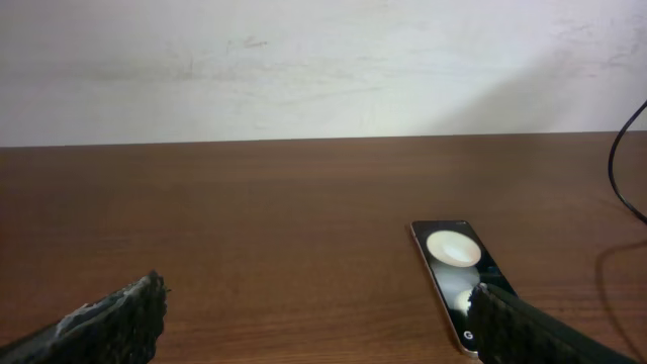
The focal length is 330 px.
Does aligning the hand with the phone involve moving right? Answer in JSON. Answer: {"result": true}
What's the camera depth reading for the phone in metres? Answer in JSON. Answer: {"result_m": 0.332}
